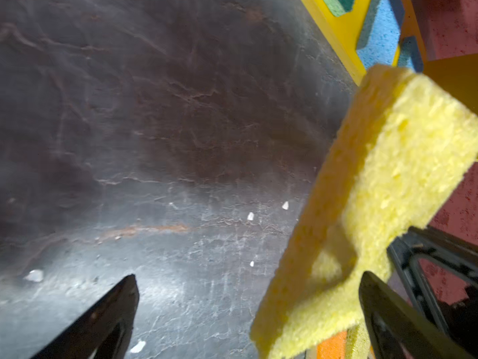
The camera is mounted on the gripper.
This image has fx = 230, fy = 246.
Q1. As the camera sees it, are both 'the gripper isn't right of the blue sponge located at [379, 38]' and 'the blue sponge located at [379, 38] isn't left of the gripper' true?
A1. yes

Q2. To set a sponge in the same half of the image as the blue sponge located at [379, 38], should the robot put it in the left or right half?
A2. right

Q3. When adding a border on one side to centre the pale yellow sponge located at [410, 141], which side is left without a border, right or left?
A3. left

